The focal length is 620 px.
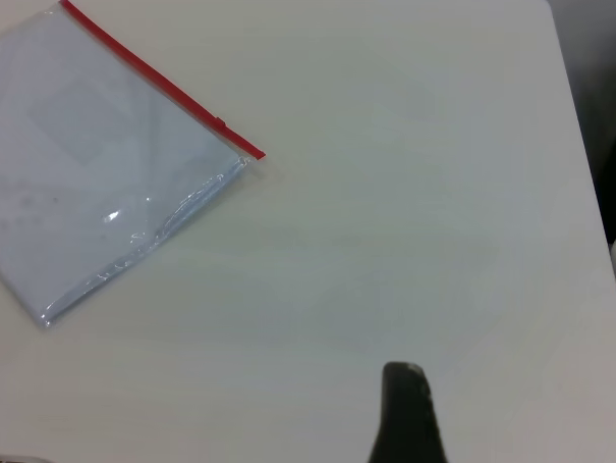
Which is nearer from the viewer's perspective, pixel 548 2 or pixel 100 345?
pixel 100 345

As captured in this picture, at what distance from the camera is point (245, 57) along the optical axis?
2.118 ft

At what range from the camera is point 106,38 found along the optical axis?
646 millimetres

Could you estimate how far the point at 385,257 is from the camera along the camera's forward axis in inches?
20.94

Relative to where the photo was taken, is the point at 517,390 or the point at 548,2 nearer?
the point at 517,390

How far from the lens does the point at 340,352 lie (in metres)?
0.485

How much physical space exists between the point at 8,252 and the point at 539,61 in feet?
1.811

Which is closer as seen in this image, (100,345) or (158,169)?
(100,345)

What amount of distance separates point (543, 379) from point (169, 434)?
28.5 centimetres

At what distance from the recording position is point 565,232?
0.557m

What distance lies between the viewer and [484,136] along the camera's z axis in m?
0.609

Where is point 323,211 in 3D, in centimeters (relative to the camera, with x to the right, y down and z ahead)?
(1.4, -1.8, 55.2)

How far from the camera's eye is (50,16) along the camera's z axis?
0.658 m

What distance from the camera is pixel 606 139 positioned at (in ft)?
3.337

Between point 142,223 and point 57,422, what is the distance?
0.566 feet

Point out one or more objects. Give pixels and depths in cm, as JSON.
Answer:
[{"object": "bag", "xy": [96, 159], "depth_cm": 56.6}]

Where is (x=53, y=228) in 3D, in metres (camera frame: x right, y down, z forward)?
(-0.215, -0.002, 0.526)

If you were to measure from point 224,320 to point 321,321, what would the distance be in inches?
3.05
